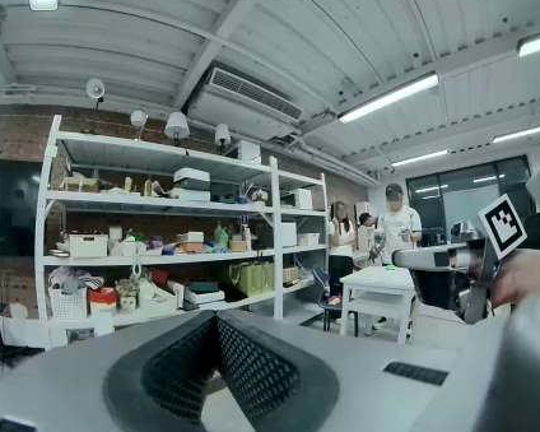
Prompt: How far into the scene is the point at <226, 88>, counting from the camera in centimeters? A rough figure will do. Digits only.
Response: 160

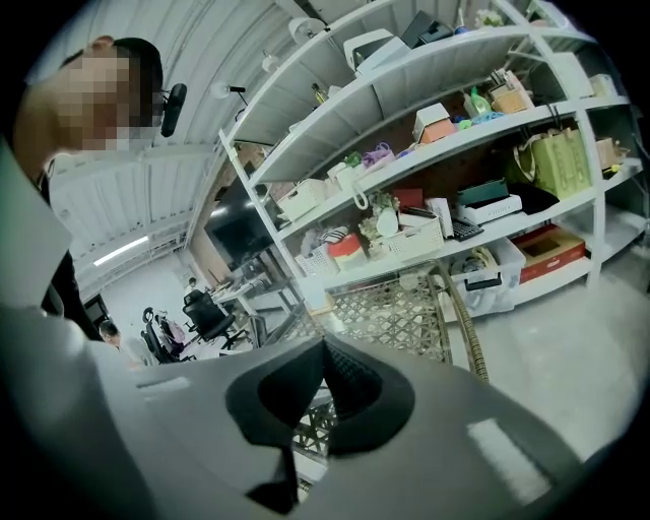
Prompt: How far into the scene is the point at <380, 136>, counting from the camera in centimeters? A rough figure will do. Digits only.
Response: 94

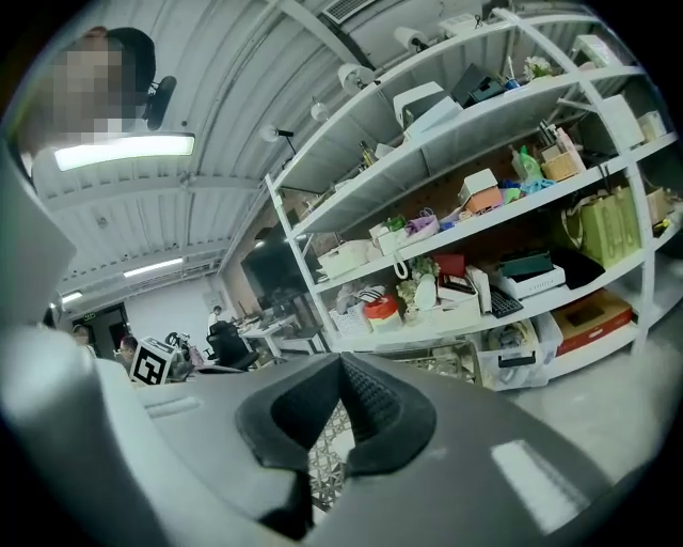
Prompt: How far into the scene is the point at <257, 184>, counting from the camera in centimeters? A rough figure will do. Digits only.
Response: 202

